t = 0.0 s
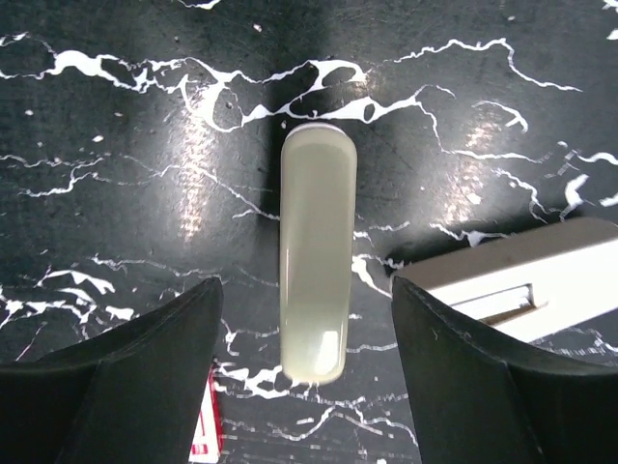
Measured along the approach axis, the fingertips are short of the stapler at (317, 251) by 0.6 centimeters.
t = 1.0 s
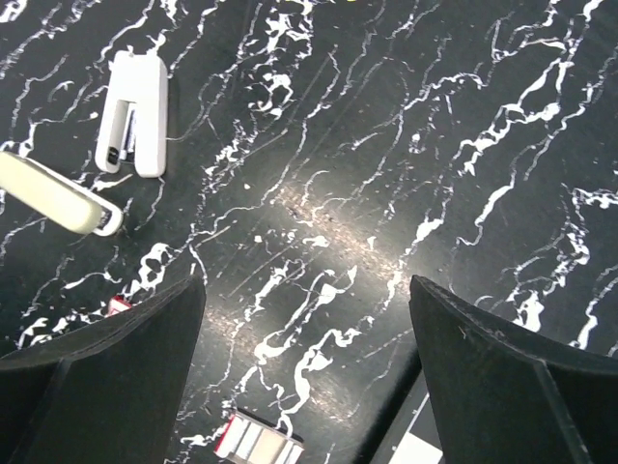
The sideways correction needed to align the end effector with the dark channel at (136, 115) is 14.5 centimeters left.
